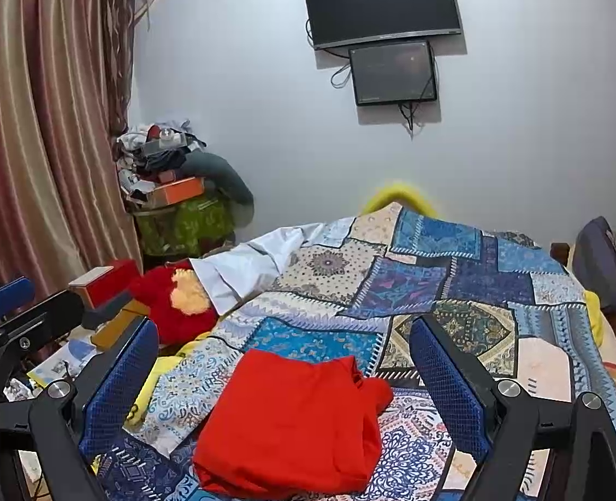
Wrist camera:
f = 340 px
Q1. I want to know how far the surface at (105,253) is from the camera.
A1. 171 centimetres

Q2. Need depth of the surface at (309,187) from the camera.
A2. 187 centimetres

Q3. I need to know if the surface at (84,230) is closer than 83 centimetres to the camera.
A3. no

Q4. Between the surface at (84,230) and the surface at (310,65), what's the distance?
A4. 158 centimetres

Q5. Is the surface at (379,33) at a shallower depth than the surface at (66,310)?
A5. no

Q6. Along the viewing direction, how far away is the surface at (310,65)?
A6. 158 centimetres

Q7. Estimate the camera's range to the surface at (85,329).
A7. 107 centimetres

